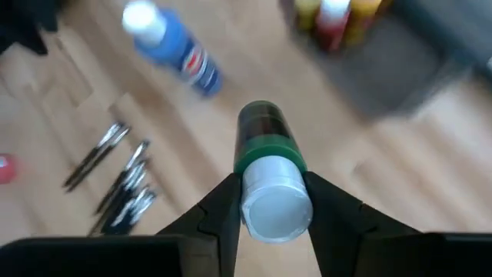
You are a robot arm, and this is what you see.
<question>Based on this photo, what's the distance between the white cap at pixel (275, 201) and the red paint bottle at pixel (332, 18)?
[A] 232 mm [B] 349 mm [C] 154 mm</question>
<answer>[A]</answer>
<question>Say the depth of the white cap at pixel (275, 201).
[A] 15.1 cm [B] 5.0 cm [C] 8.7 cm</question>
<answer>[C]</answer>
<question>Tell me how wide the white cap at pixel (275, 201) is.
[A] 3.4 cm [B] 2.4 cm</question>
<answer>[B]</answer>
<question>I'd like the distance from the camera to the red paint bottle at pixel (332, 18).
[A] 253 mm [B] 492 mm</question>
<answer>[A]</answer>
